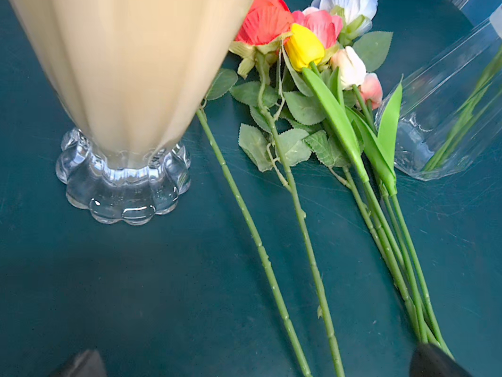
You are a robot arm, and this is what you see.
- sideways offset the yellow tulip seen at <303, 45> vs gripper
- From here, 4.3cm to the right.
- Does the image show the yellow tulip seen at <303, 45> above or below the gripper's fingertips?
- The yellow tulip seen at <303, 45> appears above the gripper's fingertips in the image.
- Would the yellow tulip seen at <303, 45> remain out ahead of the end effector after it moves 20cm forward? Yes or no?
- Yes
